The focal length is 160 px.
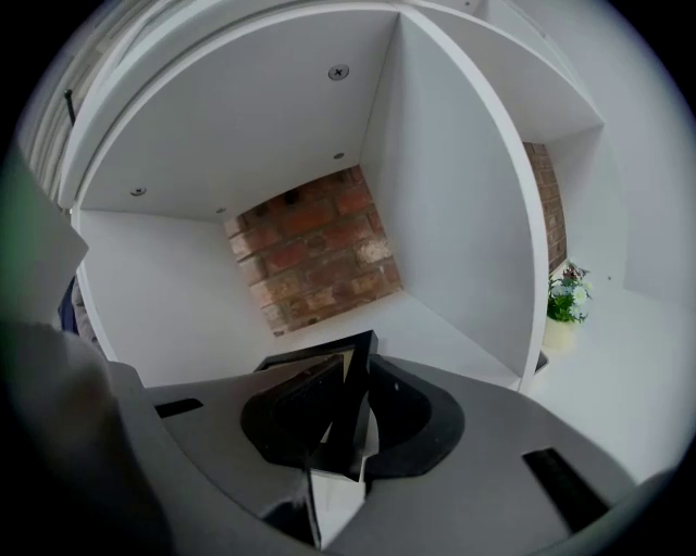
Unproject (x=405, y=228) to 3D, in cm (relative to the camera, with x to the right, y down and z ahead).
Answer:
(5.4, -5.6, 17.9)

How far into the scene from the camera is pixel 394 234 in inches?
8.72

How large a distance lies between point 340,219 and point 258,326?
255mm

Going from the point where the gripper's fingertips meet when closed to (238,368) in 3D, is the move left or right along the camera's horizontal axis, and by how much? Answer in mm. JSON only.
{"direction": "left", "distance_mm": 145}

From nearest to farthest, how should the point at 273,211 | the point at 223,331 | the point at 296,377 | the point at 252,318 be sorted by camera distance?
the point at 296,377, the point at 223,331, the point at 252,318, the point at 273,211

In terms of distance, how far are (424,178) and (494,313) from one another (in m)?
0.105

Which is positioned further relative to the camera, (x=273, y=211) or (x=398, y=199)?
(x=273, y=211)

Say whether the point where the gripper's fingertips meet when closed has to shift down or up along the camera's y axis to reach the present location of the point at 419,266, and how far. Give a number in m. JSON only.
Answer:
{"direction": "up", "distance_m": 0.066}

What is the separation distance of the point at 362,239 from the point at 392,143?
0.224 meters

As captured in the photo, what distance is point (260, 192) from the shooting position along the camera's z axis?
0.655 feet

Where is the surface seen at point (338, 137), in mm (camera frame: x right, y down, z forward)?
(-20, -155, 148)

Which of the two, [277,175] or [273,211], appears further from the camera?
[273,211]

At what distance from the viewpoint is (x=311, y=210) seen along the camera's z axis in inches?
12.49

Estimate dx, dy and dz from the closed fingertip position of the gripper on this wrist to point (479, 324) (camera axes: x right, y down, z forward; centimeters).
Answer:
(9.8, -1.8, -0.2)

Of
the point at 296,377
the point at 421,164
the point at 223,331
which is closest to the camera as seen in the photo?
the point at 296,377

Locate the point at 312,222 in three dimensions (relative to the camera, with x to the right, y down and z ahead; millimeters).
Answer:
(-92, -115, 322)

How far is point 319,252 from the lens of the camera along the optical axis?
33.7 centimetres

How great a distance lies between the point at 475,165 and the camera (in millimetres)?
61

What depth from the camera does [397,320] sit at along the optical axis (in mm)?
202

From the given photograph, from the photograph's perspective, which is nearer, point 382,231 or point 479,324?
point 479,324

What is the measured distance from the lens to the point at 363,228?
33.6cm

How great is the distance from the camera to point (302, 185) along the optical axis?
305mm

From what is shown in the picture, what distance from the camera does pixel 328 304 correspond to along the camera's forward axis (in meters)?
0.362

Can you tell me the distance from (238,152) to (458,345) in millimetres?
258

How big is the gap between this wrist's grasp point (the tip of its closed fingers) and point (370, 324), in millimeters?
117

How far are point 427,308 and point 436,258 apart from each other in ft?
0.279

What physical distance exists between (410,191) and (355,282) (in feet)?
0.811
